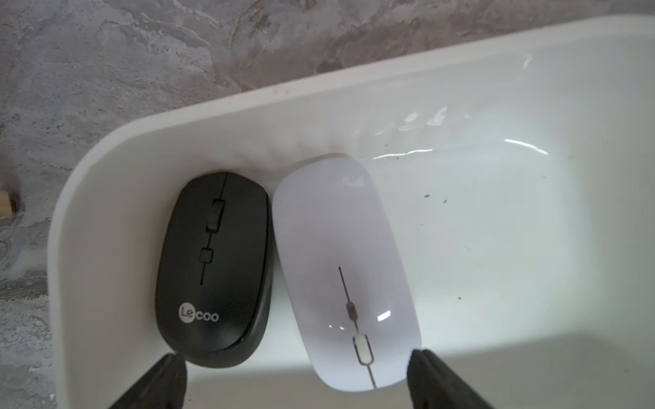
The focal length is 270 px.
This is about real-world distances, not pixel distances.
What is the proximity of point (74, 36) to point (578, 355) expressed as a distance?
336mm

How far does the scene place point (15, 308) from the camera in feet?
0.509

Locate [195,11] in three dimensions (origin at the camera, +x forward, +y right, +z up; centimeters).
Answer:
(16.0, -8.2, 11.1)

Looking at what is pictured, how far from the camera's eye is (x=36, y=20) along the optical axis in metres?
0.162

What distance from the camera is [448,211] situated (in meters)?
0.149

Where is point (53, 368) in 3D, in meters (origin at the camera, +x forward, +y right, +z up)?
(0.153, -0.176, -0.099)

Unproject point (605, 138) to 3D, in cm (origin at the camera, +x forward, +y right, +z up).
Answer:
(13.8, 12.4, 2.8)

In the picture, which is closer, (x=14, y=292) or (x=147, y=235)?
(x=147, y=235)

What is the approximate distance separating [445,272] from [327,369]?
0.247 ft

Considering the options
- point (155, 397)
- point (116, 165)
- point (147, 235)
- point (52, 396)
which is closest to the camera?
point (155, 397)

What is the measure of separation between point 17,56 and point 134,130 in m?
0.169

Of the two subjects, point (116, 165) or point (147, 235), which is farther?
point (147, 235)

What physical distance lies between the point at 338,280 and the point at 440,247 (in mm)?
59

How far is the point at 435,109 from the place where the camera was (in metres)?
0.115

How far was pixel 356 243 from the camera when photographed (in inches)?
5.17

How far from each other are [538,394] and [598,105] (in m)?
0.124

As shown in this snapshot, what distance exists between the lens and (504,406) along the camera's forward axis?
0.143 m

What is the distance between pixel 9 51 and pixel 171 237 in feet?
0.596

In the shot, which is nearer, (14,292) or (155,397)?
(155,397)

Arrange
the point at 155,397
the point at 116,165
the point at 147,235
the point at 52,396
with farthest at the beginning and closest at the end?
the point at 52,396, the point at 147,235, the point at 116,165, the point at 155,397

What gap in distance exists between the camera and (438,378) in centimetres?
8.0

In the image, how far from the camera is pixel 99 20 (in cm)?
16.1

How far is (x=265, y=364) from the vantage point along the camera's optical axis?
148 millimetres
